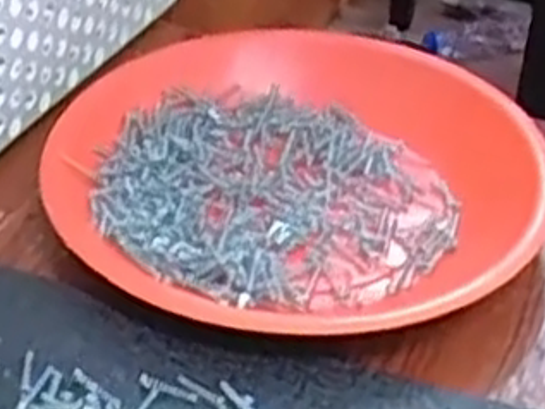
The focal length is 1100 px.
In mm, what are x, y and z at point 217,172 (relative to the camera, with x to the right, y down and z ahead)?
(-22, -13, 448)

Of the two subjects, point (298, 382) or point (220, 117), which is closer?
point (298, 382)

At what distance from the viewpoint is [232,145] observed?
464mm

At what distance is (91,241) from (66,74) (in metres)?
0.12

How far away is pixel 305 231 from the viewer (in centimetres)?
42.2

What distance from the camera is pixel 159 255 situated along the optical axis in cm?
39.9

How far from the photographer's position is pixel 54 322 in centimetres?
37.9

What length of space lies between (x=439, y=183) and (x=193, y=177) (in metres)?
0.10

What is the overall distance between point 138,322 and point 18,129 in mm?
127

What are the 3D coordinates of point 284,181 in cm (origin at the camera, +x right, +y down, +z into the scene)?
(0.5, -0.9, 44.5)

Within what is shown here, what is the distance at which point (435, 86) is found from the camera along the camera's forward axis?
478 millimetres

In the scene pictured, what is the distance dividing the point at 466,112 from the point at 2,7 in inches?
7.58

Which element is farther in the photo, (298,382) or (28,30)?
(28,30)

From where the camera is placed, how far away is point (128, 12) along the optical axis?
52.1cm

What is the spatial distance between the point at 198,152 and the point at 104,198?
0.05 metres

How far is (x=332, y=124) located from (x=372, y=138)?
1.8cm

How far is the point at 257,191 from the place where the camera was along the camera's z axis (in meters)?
0.44

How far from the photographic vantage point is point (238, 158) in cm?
45.6

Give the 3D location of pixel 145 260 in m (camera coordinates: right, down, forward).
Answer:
(-0.046, 0.020, 0.397)

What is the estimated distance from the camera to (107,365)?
1.195ft
